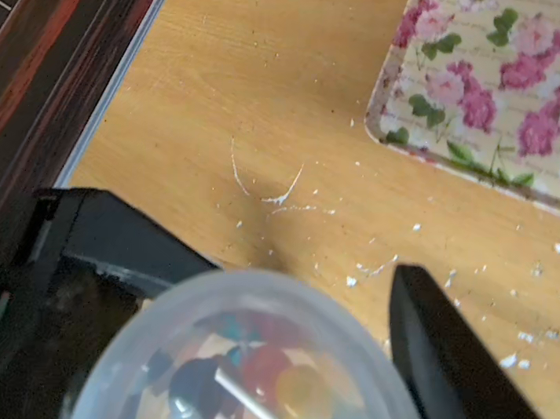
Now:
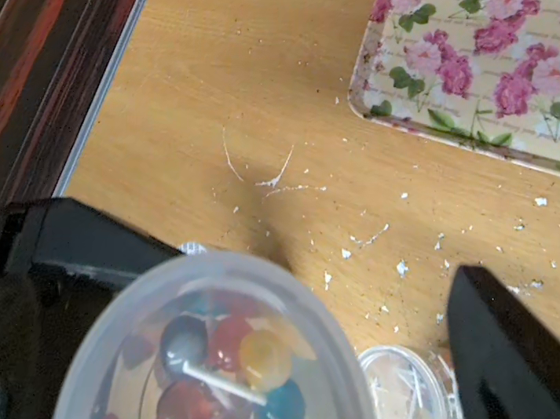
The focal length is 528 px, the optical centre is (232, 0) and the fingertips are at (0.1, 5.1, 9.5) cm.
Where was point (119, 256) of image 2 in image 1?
[154, 261]
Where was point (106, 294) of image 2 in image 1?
[131, 301]
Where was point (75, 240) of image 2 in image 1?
[109, 237]
